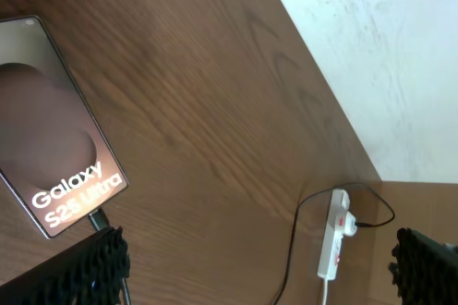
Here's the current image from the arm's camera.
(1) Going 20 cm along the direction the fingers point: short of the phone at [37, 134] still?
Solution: No
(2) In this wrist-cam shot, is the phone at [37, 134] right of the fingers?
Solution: No
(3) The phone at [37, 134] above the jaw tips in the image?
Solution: Yes
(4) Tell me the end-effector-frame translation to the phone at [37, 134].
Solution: Left: 17.8 cm, then down: 2.6 cm, then forward: 13.8 cm
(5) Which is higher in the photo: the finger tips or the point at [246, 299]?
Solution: The finger tips
